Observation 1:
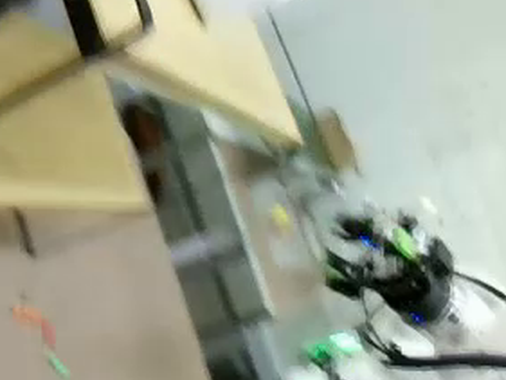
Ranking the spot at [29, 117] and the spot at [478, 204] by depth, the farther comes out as the spot at [478, 204].
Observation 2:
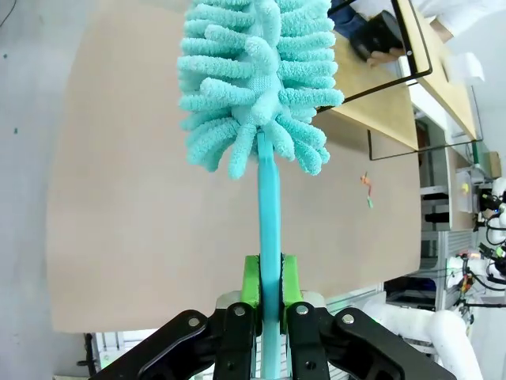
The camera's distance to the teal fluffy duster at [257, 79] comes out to eleven centimetres.
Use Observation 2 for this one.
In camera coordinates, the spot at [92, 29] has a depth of thirty-nine centimetres.
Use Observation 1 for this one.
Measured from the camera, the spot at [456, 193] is three hundred forty-seven centimetres away.
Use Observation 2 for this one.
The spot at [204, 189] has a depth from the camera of fifty-one centimetres.
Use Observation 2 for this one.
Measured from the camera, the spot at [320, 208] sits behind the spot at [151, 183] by twenty-two centimetres.
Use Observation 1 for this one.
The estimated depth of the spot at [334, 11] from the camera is three hundred sixty-three centimetres.
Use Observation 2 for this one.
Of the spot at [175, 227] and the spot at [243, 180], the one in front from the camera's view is the spot at [175, 227].
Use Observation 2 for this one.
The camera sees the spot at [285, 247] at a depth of sixty-one centimetres.
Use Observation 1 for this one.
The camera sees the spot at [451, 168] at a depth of three hundred forty-eight centimetres.
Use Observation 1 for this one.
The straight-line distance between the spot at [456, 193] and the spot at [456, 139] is twenty-nine centimetres.
